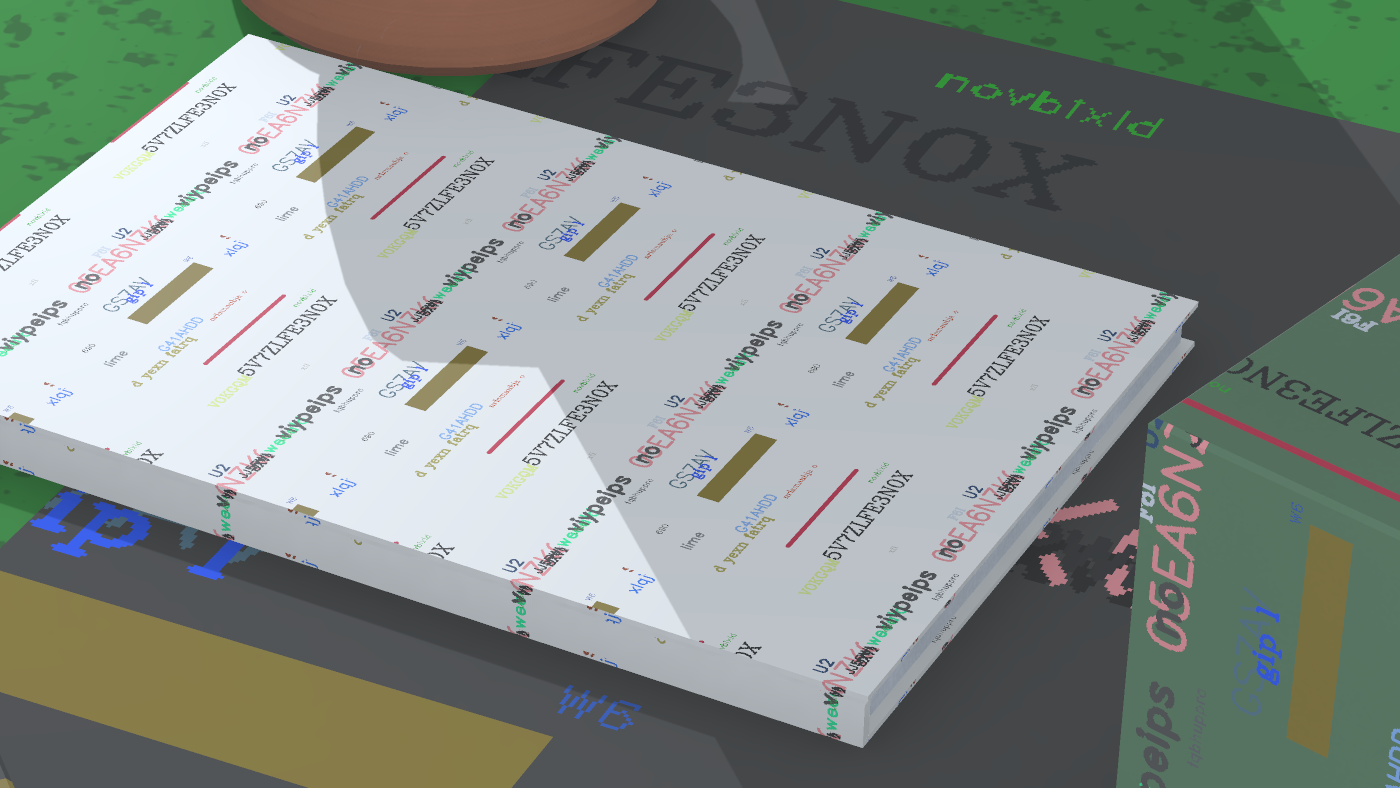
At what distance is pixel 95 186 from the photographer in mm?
840

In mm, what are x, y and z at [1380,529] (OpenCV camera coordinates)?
(87, 17, 612)

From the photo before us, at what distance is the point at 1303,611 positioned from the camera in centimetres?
62.7

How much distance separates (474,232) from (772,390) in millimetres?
70

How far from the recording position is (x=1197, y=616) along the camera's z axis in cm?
64.0

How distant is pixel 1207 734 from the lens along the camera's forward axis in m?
0.65

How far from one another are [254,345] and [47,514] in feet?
0.16

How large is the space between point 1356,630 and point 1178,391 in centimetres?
19.0

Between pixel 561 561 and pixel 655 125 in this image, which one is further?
pixel 655 125

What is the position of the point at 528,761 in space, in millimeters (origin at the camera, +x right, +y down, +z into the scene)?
(-26, 55, 718)

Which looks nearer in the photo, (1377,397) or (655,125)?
(1377,397)

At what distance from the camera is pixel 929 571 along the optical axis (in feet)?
2.45

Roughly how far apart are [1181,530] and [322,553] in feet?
0.57

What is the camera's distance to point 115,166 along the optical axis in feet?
2.77

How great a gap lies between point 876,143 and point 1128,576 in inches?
5.56

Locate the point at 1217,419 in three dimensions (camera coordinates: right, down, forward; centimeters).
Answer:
(6.8, 0.3, 63.1)

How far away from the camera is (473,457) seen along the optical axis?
0.77m

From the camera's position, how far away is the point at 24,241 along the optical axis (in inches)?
32.42

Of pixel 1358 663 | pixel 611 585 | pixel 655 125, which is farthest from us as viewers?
pixel 655 125

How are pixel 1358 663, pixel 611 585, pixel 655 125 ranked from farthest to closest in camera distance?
1. pixel 655 125
2. pixel 611 585
3. pixel 1358 663

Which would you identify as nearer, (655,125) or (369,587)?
(369,587)

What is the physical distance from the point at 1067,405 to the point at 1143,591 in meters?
0.14

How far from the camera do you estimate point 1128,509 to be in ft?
2.55
